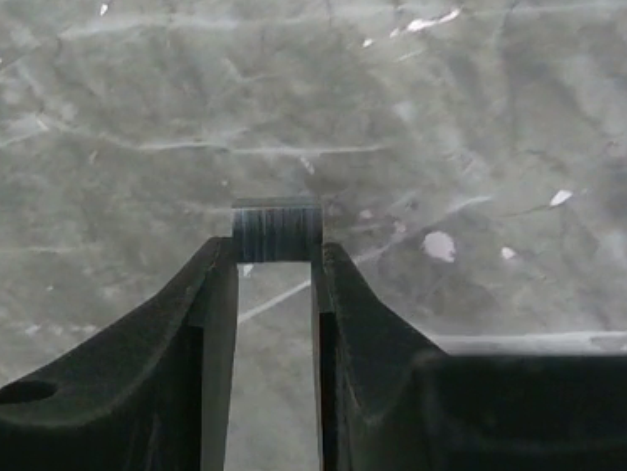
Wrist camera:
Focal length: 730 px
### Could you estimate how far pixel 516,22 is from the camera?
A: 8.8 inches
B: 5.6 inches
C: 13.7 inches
B

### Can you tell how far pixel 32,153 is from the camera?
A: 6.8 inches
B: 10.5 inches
A

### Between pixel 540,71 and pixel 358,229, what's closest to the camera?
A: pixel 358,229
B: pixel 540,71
B

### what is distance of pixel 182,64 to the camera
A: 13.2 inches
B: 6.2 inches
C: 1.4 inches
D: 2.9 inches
B

